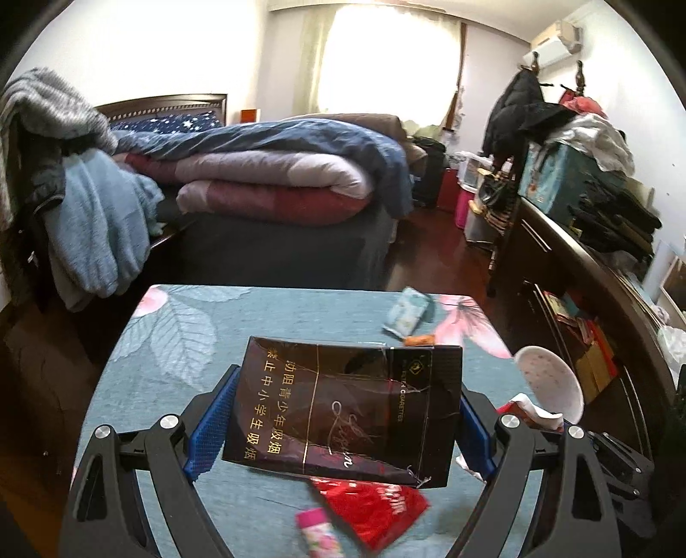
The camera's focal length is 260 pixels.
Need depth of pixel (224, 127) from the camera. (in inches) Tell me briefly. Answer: Roughly 22.8 inches from the viewpoint.
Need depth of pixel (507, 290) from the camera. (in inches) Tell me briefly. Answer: Roughly 44.6 inches from the viewpoint.
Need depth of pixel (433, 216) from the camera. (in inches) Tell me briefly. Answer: Roughly 96.0 inches from the viewpoint.
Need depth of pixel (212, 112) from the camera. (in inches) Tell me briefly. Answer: Roughly 76.1 inches from the viewpoint.
